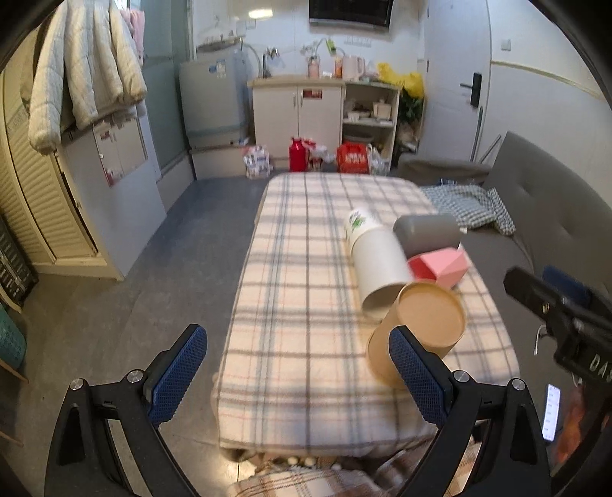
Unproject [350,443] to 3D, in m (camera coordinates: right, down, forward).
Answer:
(0.050, 0.172, 0.169)

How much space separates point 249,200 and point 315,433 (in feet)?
4.920

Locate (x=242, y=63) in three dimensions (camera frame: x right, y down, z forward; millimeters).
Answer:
(-453, -1611, 1359)

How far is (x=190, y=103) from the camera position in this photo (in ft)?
4.555

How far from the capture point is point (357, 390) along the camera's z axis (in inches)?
8.27

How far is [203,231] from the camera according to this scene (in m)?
1.281

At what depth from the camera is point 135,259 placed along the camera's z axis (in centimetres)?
110.3

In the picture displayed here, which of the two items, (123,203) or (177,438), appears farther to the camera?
(123,203)

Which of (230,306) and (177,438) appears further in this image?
(230,306)

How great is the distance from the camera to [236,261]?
1.093 m

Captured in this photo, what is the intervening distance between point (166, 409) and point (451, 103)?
203.4cm

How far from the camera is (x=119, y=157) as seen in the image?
0.866 m

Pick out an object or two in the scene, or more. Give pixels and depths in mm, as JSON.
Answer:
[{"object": "printed white cup", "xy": [360, 223], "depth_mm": 324}, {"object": "pink faceted cup", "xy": [440, 265], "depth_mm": 256}, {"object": "grey cup", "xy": [427, 233], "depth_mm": 310}]

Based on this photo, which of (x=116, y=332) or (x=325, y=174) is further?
(x=116, y=332)

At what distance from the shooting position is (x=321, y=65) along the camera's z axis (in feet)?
5.009

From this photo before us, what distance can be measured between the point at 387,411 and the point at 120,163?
1.393 meters

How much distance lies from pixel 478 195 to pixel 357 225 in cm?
93.3

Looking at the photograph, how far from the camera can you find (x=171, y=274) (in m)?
1.028
